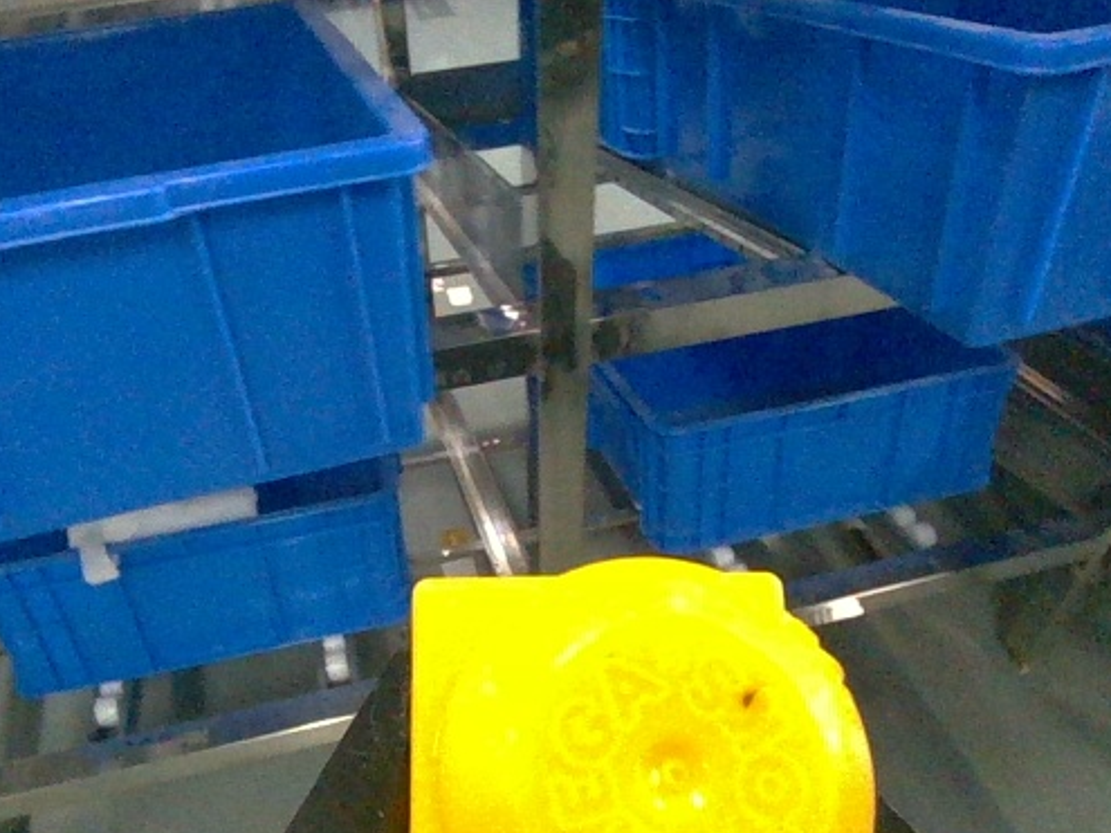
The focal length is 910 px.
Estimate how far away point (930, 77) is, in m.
0.495
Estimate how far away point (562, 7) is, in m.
0.505
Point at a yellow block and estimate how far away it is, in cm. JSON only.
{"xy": [640, 791], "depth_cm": 6.2}
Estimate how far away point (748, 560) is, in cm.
127.1
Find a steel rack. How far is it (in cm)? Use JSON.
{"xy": [571, 266], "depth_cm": 61.7}
